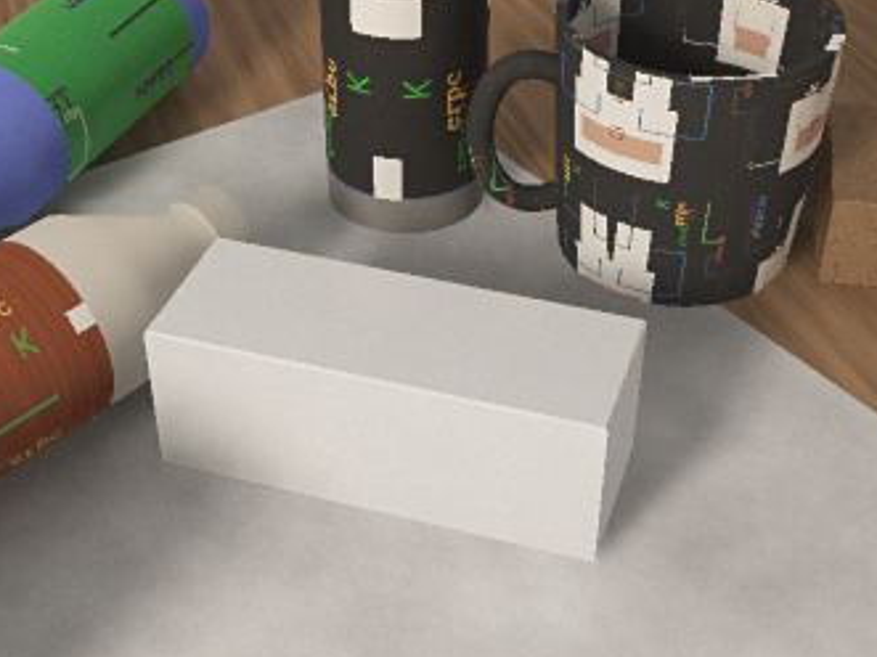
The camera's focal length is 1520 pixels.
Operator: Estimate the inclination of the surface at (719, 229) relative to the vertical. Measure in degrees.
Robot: 4
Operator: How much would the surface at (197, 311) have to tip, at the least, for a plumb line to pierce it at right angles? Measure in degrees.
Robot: 0
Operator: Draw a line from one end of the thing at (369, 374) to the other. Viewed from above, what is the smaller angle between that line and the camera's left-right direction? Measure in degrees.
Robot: 18
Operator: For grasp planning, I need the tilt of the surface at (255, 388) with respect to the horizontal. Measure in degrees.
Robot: 90
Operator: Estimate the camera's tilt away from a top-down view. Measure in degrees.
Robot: 52
